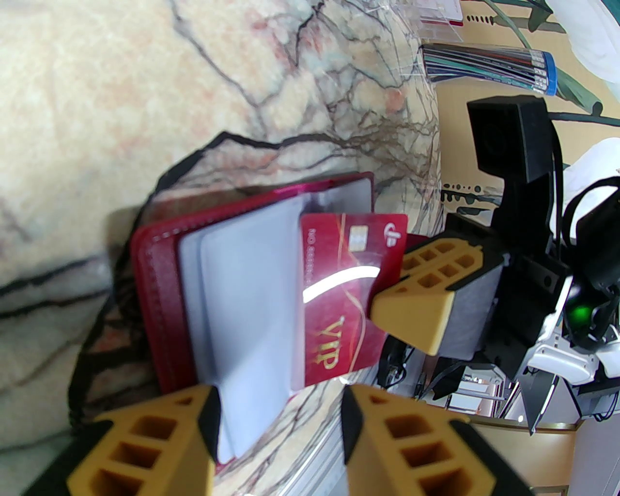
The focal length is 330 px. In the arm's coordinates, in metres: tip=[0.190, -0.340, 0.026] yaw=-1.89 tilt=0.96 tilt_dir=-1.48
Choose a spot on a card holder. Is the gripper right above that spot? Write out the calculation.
Card holder: at (149, 290)
Where the gripper would land: (236, 375)
Offset right in the picture: about -0.029 m
Offset up in the picture: about 0.036 m
Picture right, in the arm's axes = (cos(yaw), sin(yaw)) = (cos(-1.89), sin(-1.89)) = (-0.314, -0.949)
Picture up, in the arm's axes = (-sin(yaw), cos(yaw)) = (0.949, -0.314)
Move = offset right * picture right + offset up * picture up = -0.029 * (-0.314, -0.949) + 0.036 * (0.949, -0.314) = (0.043, 0.016) m
New position = tip + move = (0.190, -0.340) + (0.043, 0.016) = (0.233, -0.324) m
Length of the move = sqrt(0.043^2 + 0.016^2) = 0.046 m
Lined up (within 0.02 m)? 0.046 >= 0.02, so no
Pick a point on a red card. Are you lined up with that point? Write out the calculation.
Red card: at (339, 290)
Where the gripper would land: (236, 375)
Offset right in the picture: about 0.056 m
Offset up in the picture: about 0.016 m
Picture right, in the arm's axes = (cos(yaw), sin(yaw)) = (cos(-1.89), sin(-1.89)) = (-0.314, -0.949)
Picture up, in the arm's axes = (-sin(yaw), cos(yaw)) = (0.949, -0.314)
Move = offset right * picture right + offset up * picture up = 0.056 * (-0.314, -0.949) + 0.016 * (0.949, -0.314) = (-0.002, -0.058) m
New position = tip + move = (0.190, -0.340) + (-0.002, -0.058) = (0.188, -0.398) m
Length of the move = sqrt((-0.002)^2 + (-0.058)^2) = 0.058 m
Lined up (within 0.02 m)? 0.058 >= 0.02, so no
